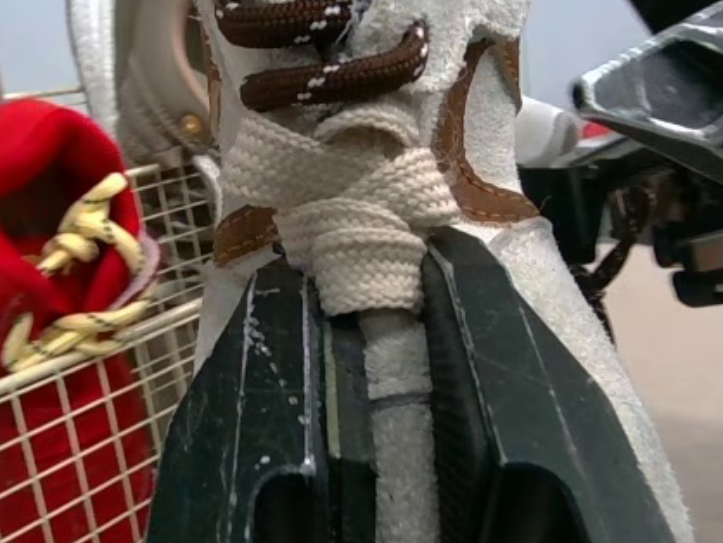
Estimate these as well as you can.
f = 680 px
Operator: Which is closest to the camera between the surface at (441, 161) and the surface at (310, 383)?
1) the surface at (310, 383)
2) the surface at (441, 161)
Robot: 1)
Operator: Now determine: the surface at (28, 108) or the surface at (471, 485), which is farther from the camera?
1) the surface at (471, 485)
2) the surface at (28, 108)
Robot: 2)
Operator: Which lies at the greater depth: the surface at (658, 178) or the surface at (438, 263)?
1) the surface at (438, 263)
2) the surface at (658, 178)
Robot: 2)
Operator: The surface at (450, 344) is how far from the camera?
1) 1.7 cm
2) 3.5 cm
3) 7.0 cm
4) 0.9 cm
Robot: 3)
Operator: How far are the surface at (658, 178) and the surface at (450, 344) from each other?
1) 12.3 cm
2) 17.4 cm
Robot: 1)
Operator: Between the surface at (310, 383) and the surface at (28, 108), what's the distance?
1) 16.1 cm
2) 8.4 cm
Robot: 1)
